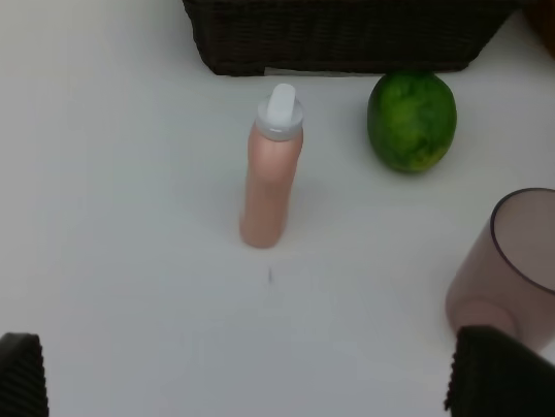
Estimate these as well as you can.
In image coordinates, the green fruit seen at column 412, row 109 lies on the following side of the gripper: right.
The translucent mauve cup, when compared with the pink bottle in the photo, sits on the right.
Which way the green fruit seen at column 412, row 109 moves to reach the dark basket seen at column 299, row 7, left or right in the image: left.
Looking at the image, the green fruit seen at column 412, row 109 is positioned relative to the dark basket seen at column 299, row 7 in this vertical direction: down.
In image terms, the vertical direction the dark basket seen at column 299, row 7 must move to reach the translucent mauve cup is down.
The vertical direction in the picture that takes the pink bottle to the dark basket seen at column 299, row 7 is up.
